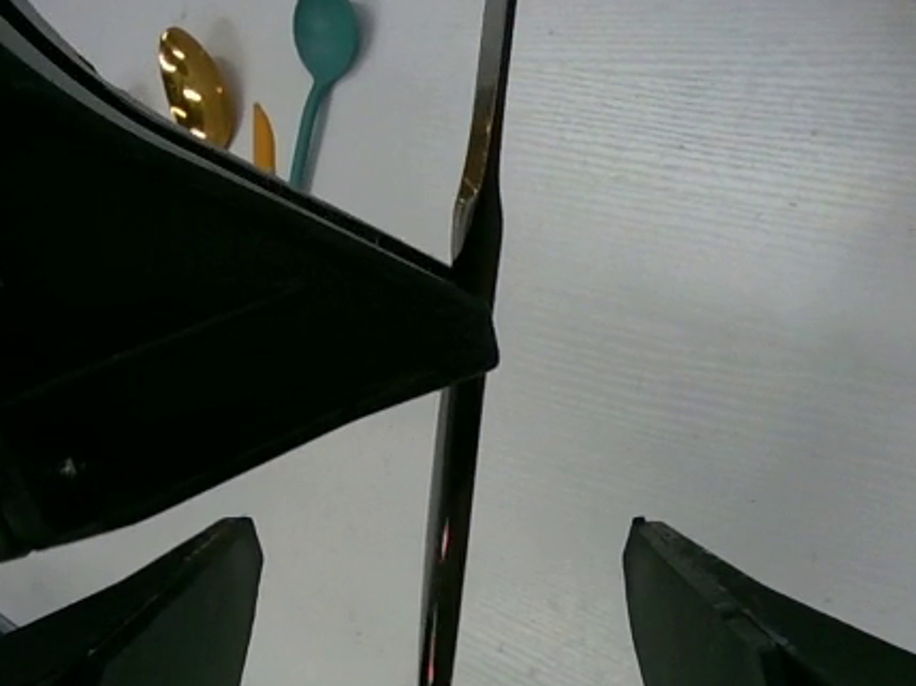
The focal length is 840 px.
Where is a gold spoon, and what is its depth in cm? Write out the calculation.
Location: (195, 86)
Opposite edges: (166, 96), (223, 79)
Span in the image = √((223 - 166)² + (96 - 79)²) = 59 px
Real span ≈ 3.3 cm
Depth = focal length · real span / span in the image = 840 · 3.3 / 59 = 47.0 cm
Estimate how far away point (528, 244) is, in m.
0.360
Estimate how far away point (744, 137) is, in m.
0.310
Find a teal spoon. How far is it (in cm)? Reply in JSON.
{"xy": [323, 18], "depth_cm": 40.0}
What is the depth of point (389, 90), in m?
0.398
